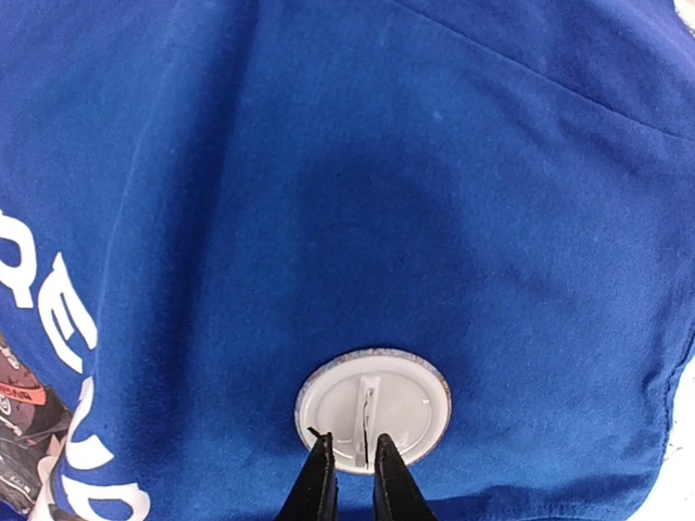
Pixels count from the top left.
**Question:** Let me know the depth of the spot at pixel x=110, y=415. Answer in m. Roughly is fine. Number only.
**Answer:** 0.07

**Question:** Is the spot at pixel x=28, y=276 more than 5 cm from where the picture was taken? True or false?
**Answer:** true

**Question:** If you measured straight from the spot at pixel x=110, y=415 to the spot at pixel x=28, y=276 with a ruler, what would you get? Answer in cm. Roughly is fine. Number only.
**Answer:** 6

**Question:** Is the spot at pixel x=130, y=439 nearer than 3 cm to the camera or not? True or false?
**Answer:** false

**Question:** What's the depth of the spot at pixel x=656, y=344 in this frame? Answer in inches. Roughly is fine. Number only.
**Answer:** 4

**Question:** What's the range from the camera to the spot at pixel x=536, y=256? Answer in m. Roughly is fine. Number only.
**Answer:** 0.09

